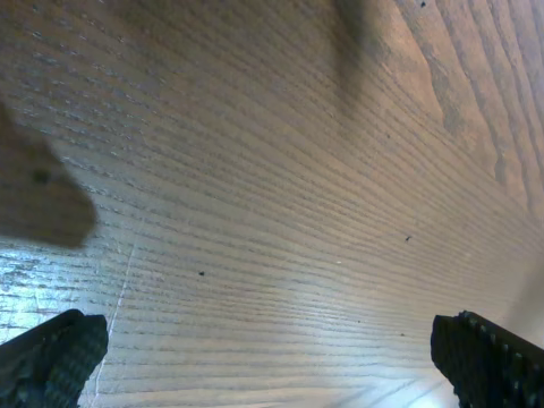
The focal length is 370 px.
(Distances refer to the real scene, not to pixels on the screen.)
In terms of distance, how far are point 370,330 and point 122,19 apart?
224 millimetres

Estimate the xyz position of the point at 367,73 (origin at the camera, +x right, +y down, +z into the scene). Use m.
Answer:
(0.036, -0.050, 0.140)

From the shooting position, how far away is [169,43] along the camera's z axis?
3.82 inches

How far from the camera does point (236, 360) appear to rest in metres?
0.18

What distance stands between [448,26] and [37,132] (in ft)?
0.51

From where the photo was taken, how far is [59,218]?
10.1 centimetres

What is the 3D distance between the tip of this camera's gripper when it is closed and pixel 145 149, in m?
0.06

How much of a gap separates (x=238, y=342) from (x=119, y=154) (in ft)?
0.35

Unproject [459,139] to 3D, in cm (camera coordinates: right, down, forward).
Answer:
(10.1, -3.5, 19.7)

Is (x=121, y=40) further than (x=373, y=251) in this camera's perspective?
No

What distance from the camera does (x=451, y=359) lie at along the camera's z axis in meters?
0.09

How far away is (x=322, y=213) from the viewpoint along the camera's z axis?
162 mm

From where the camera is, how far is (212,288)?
14.6 centimetres

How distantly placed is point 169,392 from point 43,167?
0.374 feet

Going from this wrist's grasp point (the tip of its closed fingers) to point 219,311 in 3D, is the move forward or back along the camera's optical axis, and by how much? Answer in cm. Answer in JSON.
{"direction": "forward", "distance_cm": 5.8}

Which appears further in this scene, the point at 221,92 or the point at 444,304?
the point at 444,304

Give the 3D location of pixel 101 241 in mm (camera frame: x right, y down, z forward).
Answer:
(-52, 11, 111)

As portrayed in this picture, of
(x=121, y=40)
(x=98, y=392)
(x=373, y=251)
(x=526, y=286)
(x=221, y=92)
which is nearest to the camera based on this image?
(x=121, y=40)

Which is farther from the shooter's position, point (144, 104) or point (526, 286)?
point (526, 286)

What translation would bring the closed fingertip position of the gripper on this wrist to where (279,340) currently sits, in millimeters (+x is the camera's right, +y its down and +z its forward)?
(5, 36, 93)

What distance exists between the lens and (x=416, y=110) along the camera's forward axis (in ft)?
0.55

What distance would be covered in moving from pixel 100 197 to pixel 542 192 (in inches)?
13.52

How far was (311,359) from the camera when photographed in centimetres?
21.6

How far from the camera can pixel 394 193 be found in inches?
7.32

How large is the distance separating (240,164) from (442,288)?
0.22m

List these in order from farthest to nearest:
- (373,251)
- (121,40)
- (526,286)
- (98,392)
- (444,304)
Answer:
(526,286)
(444,304)
(373,251)
(98,392)
(121,40)

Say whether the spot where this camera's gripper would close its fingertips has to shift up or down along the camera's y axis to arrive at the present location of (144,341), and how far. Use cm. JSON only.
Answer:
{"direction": "down", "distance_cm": 1.8}
